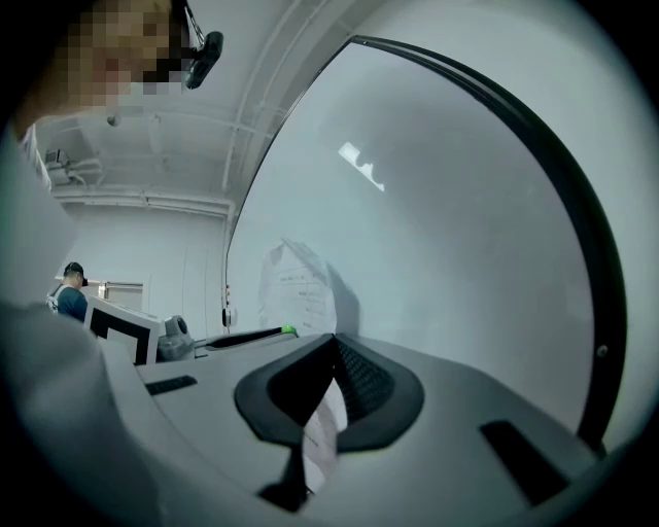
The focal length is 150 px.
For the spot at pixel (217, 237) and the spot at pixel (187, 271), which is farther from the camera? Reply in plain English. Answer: Given the spot at pixel (217, 237) and the spot at pixel (187, 271), the farther one from the lens is the spot at pixel (217, 237).
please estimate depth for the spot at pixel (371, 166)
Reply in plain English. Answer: The camera is separated from the spot at pixel (371, 166) by 10.3cm.
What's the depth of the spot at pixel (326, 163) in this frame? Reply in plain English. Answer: The spot at pixel (326, 163) appears at a camera distance of 14.3cm.
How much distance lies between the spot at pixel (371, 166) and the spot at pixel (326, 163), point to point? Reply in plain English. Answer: The spot at pixel (326, 163) lies at a distance from the spot at pixel (371, 166) of about 6.1cm.
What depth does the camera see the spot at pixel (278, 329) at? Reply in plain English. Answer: Measured from the camera, the spot at pixel (278, 329) is 16.6cm away.
